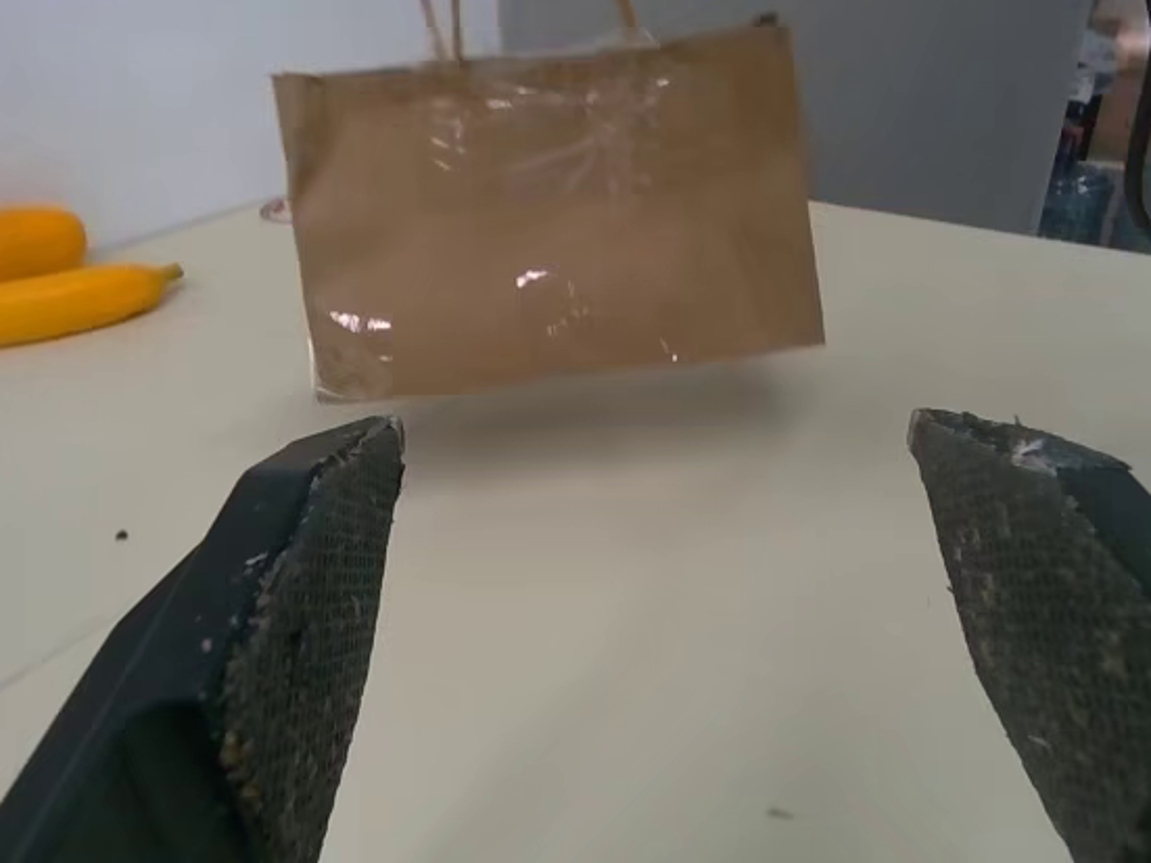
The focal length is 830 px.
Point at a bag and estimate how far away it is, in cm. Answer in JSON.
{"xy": [512, 220], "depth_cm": 31.3}
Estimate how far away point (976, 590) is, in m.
0.09
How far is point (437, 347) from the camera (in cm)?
31.1
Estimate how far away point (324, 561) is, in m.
0.07
